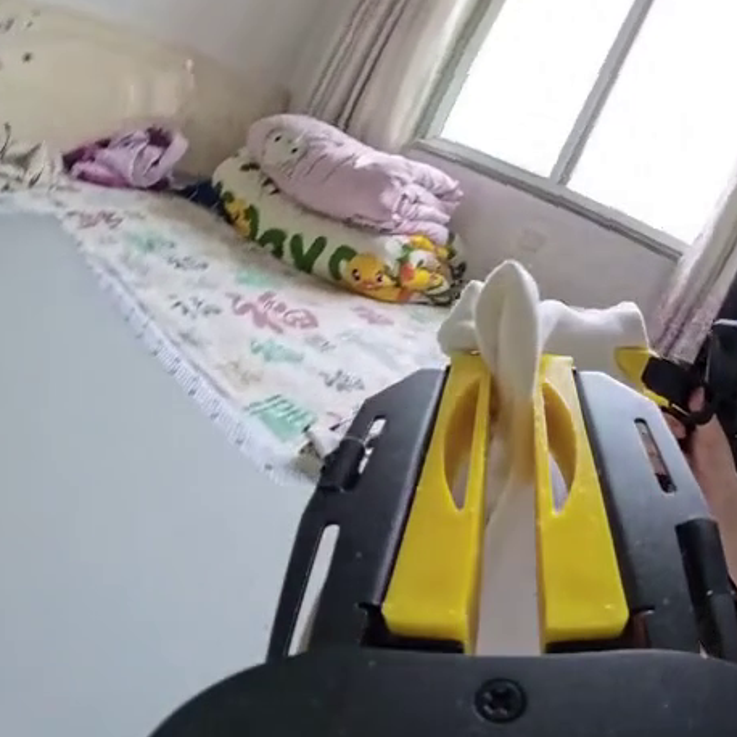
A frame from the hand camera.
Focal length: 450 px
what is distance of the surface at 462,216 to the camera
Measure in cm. around 190.5 centimeters
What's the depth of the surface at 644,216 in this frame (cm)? around 161.9 centimeters
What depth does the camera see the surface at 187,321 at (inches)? around 36.5 inches
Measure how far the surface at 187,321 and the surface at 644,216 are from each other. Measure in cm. around 178.3 centimeters
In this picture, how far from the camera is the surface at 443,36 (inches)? around 71.7 inches
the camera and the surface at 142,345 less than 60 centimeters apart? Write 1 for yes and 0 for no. 0
